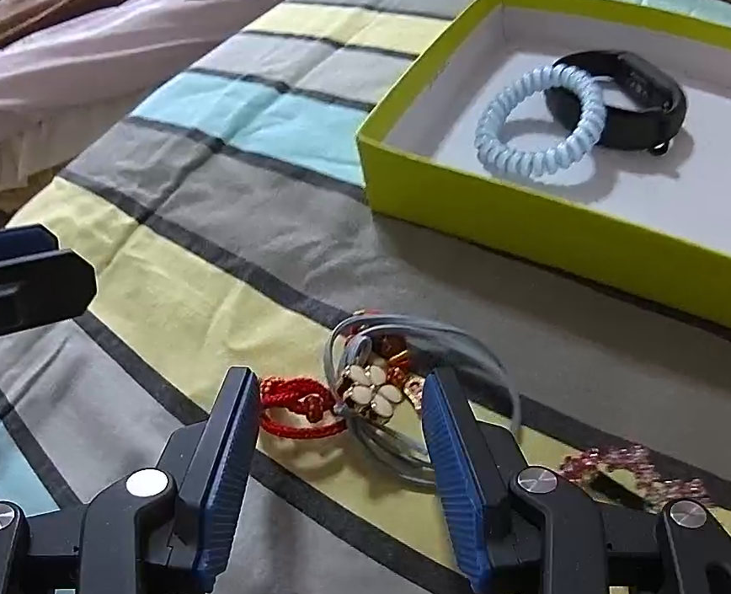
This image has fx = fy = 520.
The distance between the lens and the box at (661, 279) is 5.3in.
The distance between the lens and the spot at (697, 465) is 4.6in.
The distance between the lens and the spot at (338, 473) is 5.4in.
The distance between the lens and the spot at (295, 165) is 8.4in.
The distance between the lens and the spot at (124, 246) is 8.0in.
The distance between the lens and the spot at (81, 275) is 4.9in.
